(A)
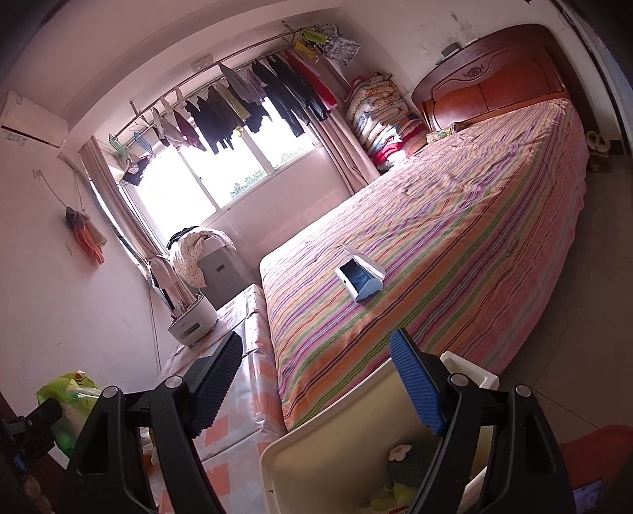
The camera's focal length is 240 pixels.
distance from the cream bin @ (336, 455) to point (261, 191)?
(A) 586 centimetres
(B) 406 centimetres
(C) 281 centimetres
C
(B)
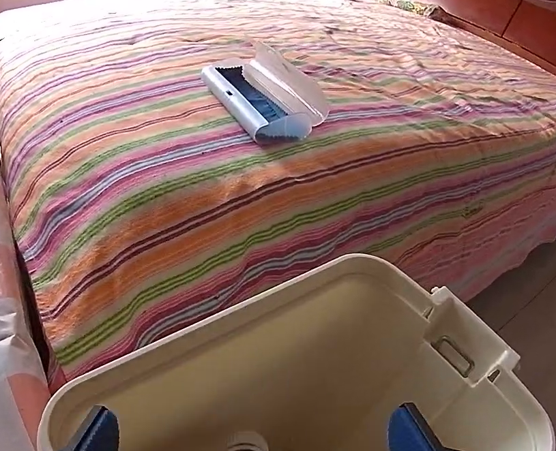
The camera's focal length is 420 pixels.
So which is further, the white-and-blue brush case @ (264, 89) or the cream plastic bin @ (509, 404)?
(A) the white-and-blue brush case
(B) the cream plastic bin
A
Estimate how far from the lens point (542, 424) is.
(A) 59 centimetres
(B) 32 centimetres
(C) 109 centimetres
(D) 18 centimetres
D
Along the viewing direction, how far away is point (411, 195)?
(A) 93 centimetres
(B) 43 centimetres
B
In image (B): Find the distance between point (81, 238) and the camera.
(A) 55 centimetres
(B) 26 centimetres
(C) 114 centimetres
B
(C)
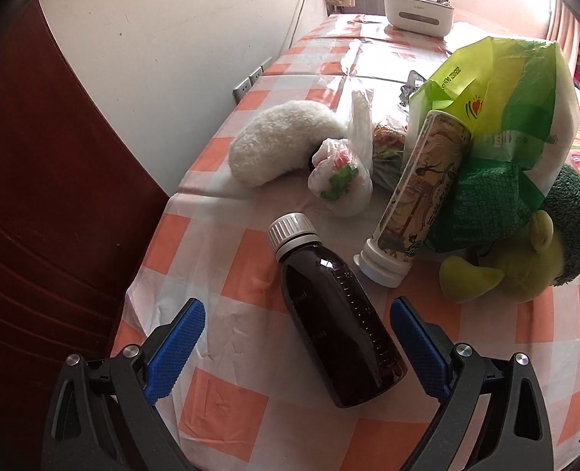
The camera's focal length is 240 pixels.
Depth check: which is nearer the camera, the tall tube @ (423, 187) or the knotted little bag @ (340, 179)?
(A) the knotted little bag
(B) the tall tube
B
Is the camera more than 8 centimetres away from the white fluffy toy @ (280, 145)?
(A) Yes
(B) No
A
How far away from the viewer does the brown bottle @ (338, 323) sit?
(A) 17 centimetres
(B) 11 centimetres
B
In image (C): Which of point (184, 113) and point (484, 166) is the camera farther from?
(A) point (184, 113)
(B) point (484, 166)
A
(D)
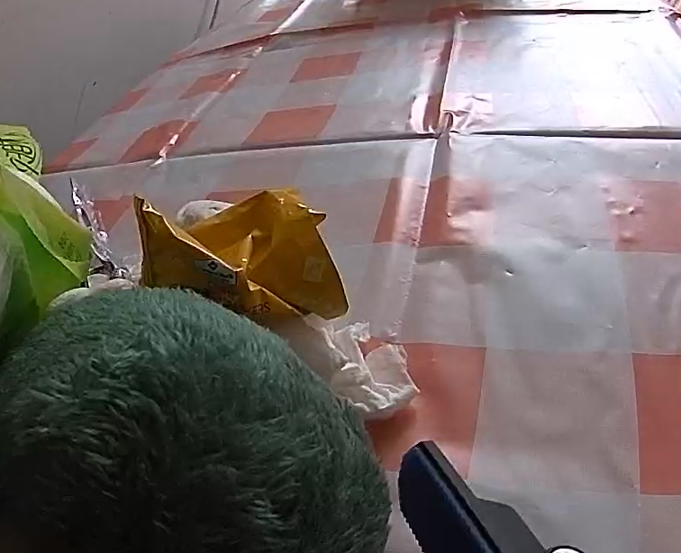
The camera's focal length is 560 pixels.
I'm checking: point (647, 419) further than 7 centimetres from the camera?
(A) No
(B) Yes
B
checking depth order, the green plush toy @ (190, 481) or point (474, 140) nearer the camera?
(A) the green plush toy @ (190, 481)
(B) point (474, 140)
A
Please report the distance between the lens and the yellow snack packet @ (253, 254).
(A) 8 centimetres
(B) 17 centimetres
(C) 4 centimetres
B
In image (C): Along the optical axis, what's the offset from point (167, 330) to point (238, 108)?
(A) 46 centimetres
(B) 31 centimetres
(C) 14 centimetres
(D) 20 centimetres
D
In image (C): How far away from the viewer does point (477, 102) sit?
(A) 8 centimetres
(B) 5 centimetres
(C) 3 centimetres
A
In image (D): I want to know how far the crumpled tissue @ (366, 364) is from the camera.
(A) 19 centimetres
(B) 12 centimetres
A
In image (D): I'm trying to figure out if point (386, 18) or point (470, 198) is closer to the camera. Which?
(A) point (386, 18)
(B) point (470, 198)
B
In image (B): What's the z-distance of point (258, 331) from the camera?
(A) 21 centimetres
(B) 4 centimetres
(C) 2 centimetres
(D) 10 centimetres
A
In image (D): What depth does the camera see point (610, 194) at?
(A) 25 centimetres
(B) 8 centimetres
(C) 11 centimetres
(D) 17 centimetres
A
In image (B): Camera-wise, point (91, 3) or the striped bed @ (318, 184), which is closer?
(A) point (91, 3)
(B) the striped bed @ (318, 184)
B
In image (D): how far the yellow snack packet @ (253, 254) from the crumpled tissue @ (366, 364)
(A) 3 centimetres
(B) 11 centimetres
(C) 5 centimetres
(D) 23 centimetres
C
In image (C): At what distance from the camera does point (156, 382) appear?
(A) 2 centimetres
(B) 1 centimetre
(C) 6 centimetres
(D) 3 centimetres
C
